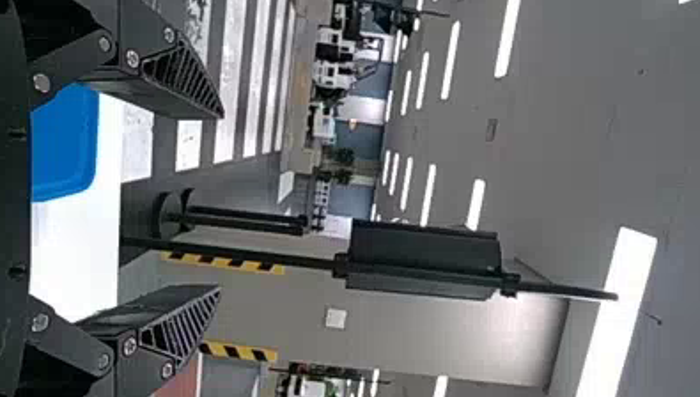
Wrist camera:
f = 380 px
Measured from the camera, the spot at (321, 303) is 8.0 ft away.
Measured from the camera, the spot at (603, 252) is 7.3 ft away.
Measured from the camera, the spot at (502, 25) is 13.7 ft away.
Measured from the camera, the spot at (70, 96) is 1.2 ft away.
Measured from the camera, the spot at (206, 23) is 8.6 ft away.
Measured from the camera, the spot at (621, 39) is 7.5 ft away.
Along the camera's viewing axis, the spot at (445, 117) is 19.5 ft out.
The spot at (603, 252) and the spot at (502, 25) are 9.7 ft apart.
